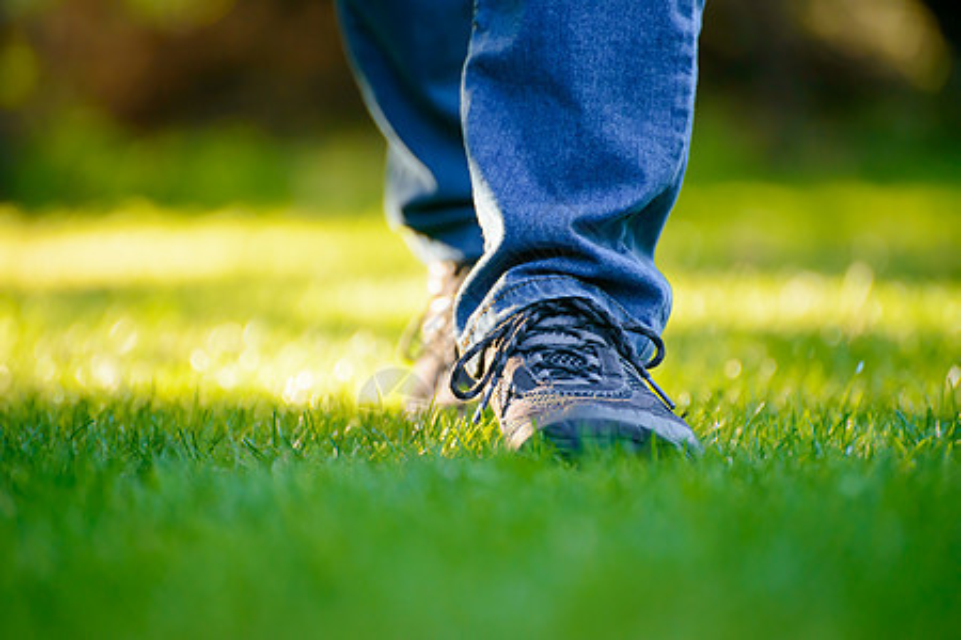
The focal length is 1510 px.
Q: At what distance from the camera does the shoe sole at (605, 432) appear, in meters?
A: The camera is 0.854 meters from the shoe sole at (605, 432).
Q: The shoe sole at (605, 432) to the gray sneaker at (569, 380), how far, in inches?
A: roughly 2.6 inches
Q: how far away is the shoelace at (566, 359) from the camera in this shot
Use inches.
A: Approximately 36.5 inches.
